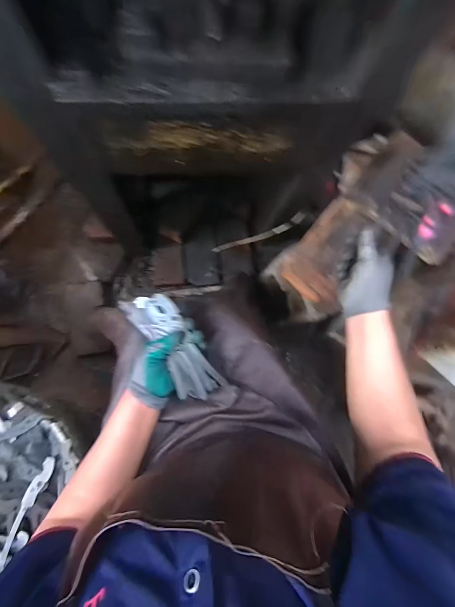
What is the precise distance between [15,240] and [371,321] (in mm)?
1011

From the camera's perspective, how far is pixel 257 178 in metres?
0.845

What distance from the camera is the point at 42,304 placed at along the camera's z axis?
0.951m

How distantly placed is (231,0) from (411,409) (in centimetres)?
54.0

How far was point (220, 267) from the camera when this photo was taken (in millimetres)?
943

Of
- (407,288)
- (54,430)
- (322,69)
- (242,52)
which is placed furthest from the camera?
(407,288)

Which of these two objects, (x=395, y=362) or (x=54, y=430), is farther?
(x=54, y=430)

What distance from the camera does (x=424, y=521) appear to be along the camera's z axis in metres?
0.210

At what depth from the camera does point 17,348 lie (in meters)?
0.744

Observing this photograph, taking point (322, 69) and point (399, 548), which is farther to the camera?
point (322, 69)

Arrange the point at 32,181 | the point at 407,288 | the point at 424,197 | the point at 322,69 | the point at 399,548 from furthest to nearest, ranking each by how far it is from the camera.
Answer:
the point at 32,181, the point at 407,288, the point at 424,197, the point at 322,69, the point at 399,548

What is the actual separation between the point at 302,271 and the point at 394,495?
0.397 metres

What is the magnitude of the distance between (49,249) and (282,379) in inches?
36.80

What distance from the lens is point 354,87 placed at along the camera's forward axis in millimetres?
374

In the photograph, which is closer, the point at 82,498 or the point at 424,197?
the point at 82,498

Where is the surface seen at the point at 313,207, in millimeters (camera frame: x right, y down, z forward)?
(297, -333, 900)

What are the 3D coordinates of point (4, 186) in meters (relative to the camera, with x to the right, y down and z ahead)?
(-0.785, -0.411, 0.911)

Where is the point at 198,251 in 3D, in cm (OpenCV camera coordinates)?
(-10.2, -18.6, 92.7)

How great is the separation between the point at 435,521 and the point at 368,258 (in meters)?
0.301

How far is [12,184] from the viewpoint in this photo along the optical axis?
3.050ft

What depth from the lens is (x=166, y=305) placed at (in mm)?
396

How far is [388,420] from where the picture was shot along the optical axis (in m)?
0.340

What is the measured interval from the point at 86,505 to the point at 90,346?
0.737m
